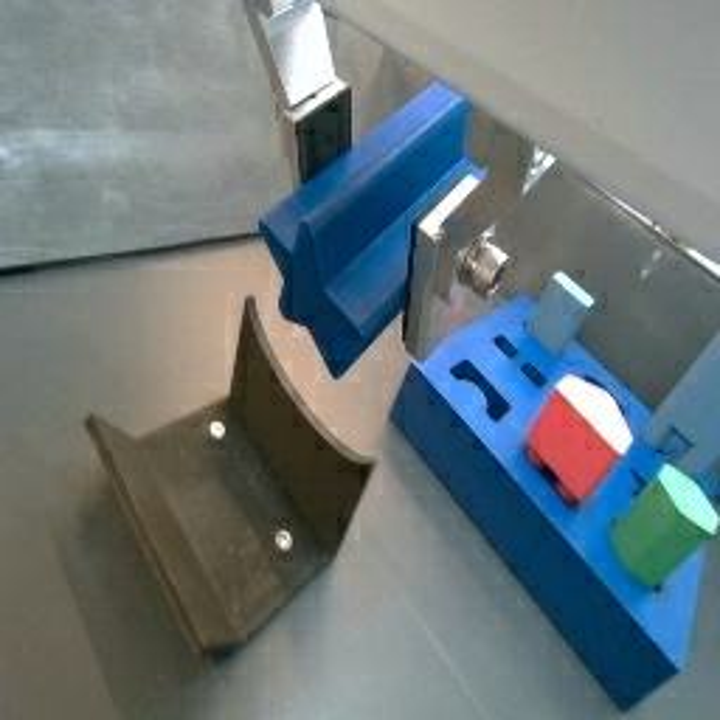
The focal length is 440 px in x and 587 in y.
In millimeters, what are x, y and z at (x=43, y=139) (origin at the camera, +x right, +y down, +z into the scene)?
(-245, -132, 346)

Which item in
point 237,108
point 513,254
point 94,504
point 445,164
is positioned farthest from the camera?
point 513,254

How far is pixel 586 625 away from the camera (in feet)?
0.979

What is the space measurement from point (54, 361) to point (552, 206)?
55.9 centimetres

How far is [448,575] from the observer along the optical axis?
1.016 feet

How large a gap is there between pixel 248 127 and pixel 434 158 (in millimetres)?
378

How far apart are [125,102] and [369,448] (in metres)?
0.317

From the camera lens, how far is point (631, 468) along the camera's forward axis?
376 mm

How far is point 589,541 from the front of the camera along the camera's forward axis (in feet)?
0.995

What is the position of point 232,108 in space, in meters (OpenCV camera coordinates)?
(-0.128, -0.202, 0.467)

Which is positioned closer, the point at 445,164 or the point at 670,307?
the point at 445,164

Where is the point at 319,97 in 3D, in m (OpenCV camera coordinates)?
(-0.011, -0.065, 0.143)

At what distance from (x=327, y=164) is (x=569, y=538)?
258 mm

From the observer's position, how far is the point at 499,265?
0.375 ft

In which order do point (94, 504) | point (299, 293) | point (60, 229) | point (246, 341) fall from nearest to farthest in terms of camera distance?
point (299, 293) → point (94, 504) → point (246, 341) → point (60, 229)

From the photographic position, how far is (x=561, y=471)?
12.41 inches

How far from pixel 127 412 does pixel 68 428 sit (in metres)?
0.035

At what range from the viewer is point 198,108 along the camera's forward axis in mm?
440

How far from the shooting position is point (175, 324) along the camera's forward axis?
0.361 metres

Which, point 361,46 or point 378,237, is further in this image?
point 361,46

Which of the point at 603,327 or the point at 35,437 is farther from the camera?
the point at 603,327

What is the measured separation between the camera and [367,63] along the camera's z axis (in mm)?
623

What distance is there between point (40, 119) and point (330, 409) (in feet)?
0.948
